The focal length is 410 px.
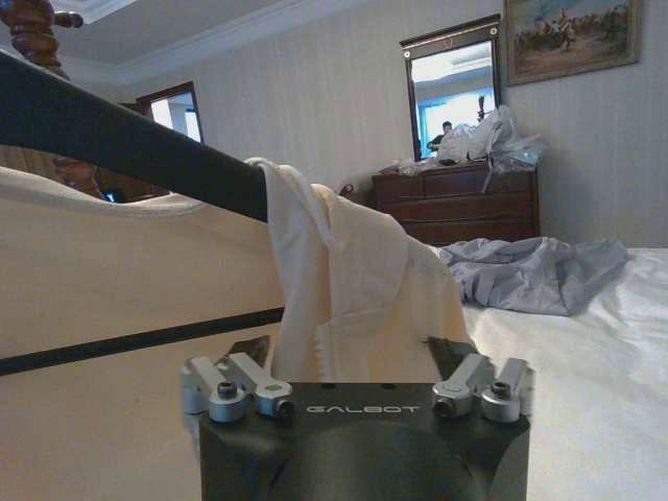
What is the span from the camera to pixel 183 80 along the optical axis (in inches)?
176.16

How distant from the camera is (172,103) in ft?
15.190

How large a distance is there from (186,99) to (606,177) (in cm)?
410.2

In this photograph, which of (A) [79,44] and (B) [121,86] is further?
(B) [121,86]

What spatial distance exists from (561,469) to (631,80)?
3.164 meters

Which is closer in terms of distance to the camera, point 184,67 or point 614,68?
point 614,68

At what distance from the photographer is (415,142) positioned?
340.0 centimetres

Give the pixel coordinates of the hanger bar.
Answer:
(124,135)

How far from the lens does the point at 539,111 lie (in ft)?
9.836

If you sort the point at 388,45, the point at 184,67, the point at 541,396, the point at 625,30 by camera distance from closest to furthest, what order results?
the point at 541,396 < the point at 625,30 < the point at 388,45 < the point at 184,67

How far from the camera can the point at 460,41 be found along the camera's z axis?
3063 mm

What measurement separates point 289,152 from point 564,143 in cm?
239.2

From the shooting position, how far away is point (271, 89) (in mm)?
3991

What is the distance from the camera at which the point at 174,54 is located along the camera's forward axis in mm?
4437

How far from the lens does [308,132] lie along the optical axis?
392.0 cm

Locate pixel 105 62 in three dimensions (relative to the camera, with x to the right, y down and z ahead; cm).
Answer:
(-253.3, -217.2, 458.7)

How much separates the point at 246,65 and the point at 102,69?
185.5 centimetres

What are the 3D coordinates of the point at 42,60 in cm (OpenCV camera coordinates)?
(-53.6, -36.2, 75.6)

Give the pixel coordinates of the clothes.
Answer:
[351,283]
